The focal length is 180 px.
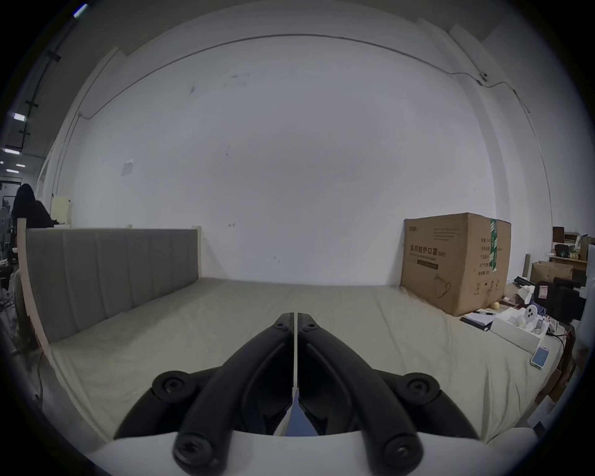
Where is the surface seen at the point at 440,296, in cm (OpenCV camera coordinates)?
(75.7, 30.3, 69.7)

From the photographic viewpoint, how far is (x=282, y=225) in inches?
46.68

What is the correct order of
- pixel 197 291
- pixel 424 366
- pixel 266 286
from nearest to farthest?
pixel 424 366
pixel 197 291
pixel 266 286

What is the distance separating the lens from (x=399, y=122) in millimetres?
1123

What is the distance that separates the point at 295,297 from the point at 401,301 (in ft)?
1.96

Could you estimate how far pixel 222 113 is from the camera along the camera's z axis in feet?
3.83

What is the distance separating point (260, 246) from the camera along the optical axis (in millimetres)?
1194

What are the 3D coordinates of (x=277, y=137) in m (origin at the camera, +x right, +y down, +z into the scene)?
(-0.152, -0.754, 1.165)

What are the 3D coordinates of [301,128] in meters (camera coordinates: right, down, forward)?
(0.032, -0.830, 1.157)

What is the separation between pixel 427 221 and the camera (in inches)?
34.87

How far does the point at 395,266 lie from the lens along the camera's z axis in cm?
117.3

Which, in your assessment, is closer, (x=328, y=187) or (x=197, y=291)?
(x=197, y=291)

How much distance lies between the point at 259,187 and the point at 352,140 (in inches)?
30.46

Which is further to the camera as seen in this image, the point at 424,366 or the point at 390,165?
the point at 390,165

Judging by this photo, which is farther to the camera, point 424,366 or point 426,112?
point 426,112

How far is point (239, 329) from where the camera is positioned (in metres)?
0.55

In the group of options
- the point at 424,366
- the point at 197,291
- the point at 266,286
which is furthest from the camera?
the point at 266,286

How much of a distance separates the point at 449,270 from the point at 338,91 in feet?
5.09

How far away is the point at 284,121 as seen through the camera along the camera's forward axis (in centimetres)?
115.9

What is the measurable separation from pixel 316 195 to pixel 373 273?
69.2 cm

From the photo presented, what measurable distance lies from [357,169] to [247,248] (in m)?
0.96

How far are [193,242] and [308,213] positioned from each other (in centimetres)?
82.7

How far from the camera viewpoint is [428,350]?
381 millimetres
